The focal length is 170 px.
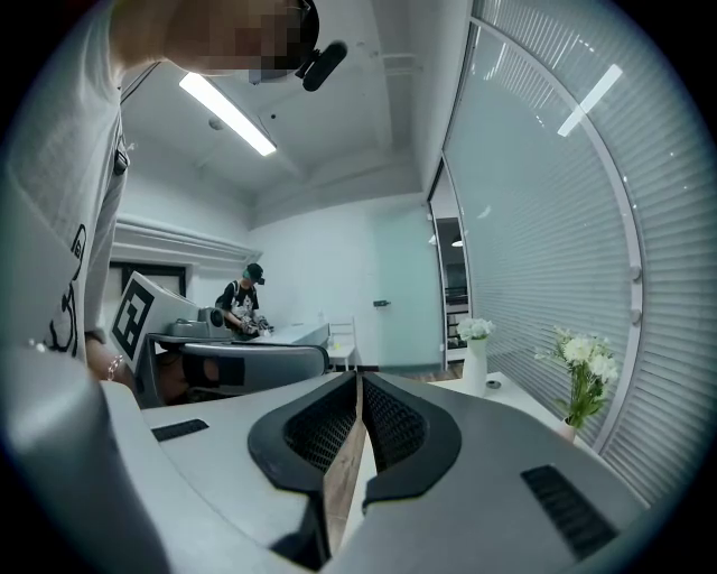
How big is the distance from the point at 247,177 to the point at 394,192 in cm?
261.1

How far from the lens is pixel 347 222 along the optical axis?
95.64 inches

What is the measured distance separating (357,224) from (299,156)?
1.603 metres

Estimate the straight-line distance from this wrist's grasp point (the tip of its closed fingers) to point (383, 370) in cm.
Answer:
247.8

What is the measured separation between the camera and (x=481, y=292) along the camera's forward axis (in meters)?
1.028

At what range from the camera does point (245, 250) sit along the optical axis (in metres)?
2.473

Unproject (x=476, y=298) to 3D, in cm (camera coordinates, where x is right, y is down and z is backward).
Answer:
(85.9, 7.5, -110.6)

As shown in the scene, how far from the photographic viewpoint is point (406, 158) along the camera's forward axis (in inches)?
90.54

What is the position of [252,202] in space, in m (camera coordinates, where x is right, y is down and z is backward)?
(-2.206, -1.768, -2.899)

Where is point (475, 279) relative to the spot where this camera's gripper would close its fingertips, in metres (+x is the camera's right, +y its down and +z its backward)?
(0.852, -0.119, -0.994)

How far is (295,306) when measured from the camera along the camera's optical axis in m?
2.595

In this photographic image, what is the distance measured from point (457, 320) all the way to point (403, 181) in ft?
7.383

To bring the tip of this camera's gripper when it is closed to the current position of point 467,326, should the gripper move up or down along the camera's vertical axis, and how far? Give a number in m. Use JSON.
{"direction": "down", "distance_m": 0.080}

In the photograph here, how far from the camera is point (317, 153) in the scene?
7.627ft

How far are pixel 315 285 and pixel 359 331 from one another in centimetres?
95.1

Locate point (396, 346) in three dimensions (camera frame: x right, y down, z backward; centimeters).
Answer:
(49.9, 81.9, -227.3)

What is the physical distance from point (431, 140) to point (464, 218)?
3.164 feet

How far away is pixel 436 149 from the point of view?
1275 mm

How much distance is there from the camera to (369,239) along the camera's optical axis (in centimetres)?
235.5

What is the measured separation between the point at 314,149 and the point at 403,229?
197.0cm

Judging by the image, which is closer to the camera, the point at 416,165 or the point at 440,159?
the point at 440,159

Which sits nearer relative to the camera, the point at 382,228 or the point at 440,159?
the point at 440,159

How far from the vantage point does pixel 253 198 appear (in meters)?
2.891

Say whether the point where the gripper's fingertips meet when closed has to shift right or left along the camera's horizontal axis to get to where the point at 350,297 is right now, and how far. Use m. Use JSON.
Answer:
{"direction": "left", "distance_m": 0.141}

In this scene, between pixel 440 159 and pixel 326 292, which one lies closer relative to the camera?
pixel 440 159

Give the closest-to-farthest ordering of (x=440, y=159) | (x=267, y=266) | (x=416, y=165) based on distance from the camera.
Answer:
(x=440, y=159), (x=416, y=165), (x=267, y=266)

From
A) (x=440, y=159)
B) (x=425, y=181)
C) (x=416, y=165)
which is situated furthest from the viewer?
(x=416, y=165)
